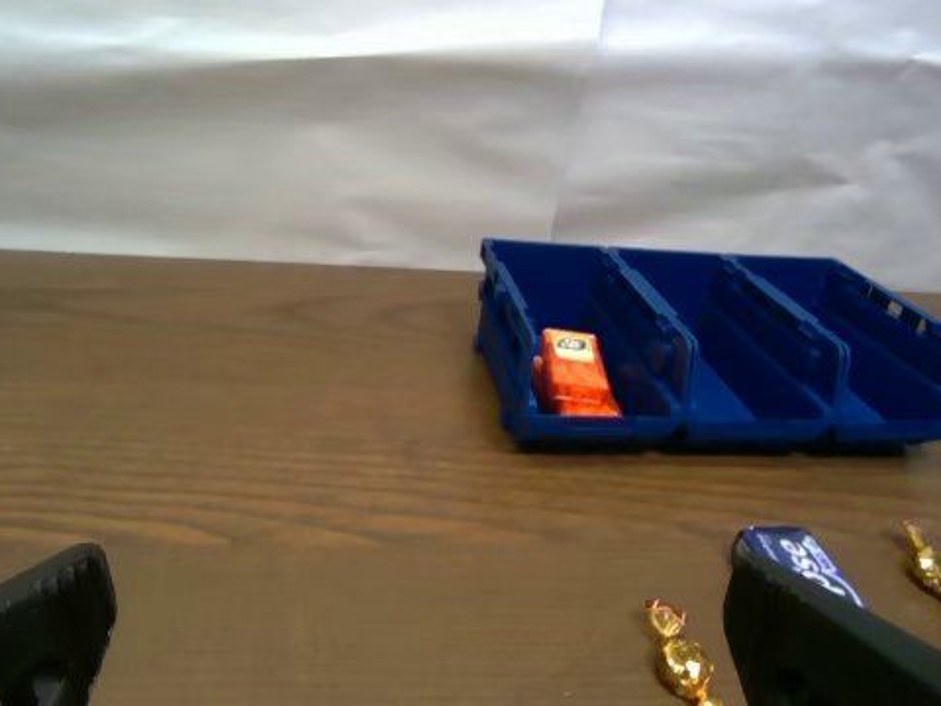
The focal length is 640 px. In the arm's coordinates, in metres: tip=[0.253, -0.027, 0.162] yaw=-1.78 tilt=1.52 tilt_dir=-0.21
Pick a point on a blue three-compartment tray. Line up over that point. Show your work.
Blue three-compartment tray: at (769, 352)
Going straight down, the gripper lands: below the image
Gap right in the image ≈ 0.244 m
Gap up in the image ≈ 0.333 m
Image right, in the arm's axes = (cos(yaw), sin(yaw)) = (cos(-1.78), sin(-1.78)) = (-0.208, -0.978)
Image up, in the arm's axes = (-sin(yaw), cos(yaw)) = (0.978, -0.208)
Move = gap right * image right + gap up * image up = 0.244 * (-0.208, -0.978) + 0.333 * (0.978, -0.208) = (0.275, -0.308) m
New position = tip + move = (0.253, -0.027) + (0.275, -0.308) = (0.528, -0.335) m
Distance to move = sqrt(0.275^2 + (-0.308)^2) = 0.413 m
Lined up already (within 0.02 m)? 0.413 >= 0.02, so no
